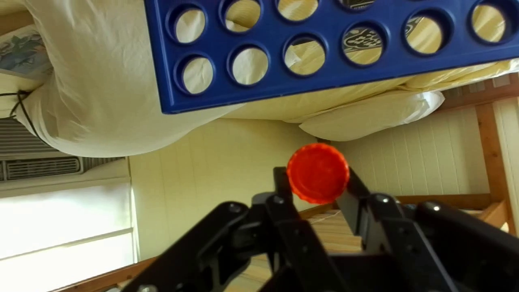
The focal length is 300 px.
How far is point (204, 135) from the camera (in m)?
1.579
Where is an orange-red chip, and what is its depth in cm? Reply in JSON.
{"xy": [318, 169], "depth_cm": 15.0}
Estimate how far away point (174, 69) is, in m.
0.188
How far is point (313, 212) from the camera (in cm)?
193.0
